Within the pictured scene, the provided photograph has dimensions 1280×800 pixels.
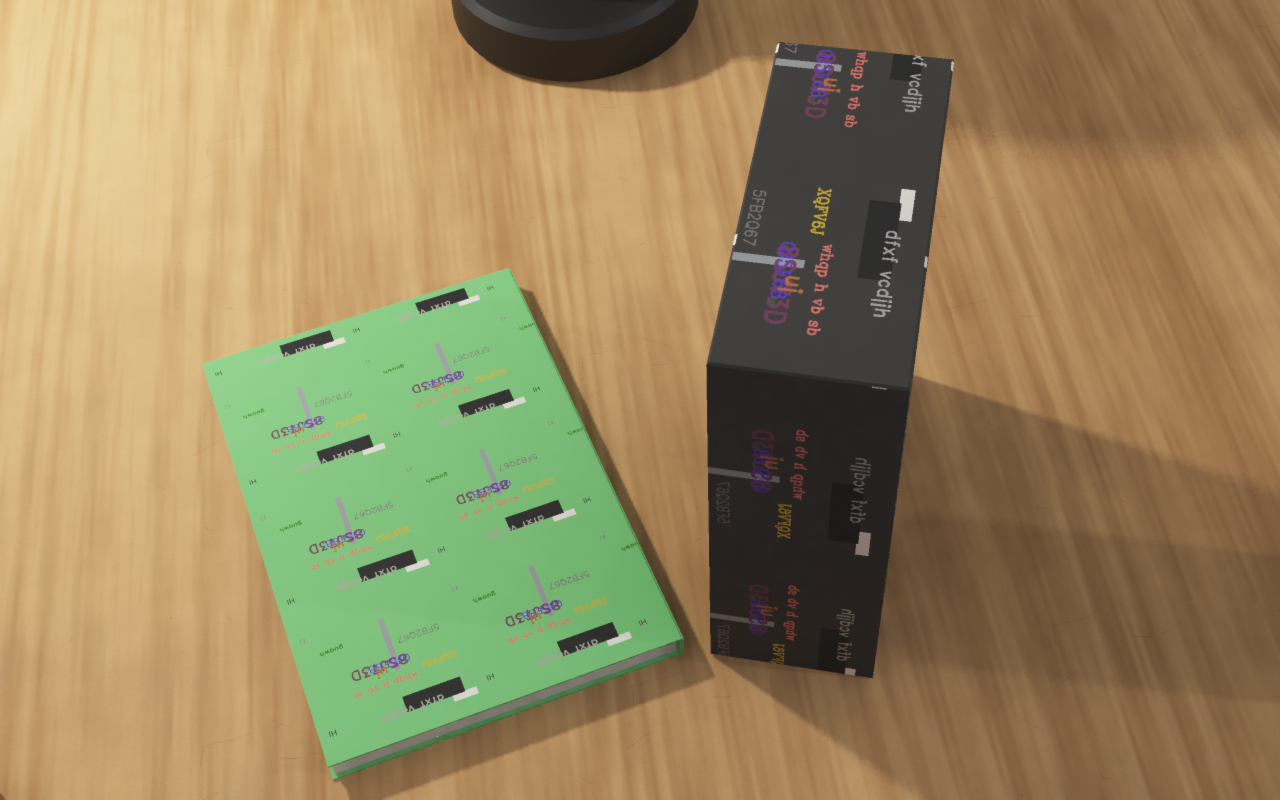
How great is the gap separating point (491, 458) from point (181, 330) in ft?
0.568

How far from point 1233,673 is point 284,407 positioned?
411 millimetres

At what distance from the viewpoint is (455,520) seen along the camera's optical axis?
75.8cm

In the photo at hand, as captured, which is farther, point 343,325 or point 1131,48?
point 1131,48

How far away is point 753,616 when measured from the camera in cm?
69.9

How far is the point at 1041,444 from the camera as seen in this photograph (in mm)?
786

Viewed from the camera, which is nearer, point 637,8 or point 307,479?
point 307,479

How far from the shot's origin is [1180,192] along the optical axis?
0.873 metres

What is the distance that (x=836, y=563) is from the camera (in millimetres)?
658

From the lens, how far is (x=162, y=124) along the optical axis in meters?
0.929

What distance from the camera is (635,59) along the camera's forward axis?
93.1cm

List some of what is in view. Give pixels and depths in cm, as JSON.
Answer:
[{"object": "book", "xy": [434, 521], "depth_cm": 75.9}]

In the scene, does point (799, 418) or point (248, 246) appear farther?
point (248, 246)

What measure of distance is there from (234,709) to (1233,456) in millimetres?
430

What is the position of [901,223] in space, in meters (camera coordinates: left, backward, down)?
(-0.088, -0.615, -0.060)

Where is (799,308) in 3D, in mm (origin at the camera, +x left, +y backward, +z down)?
(-52, -594, -30)

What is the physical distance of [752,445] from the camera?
0.611 metres

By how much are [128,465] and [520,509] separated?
0.587 ft
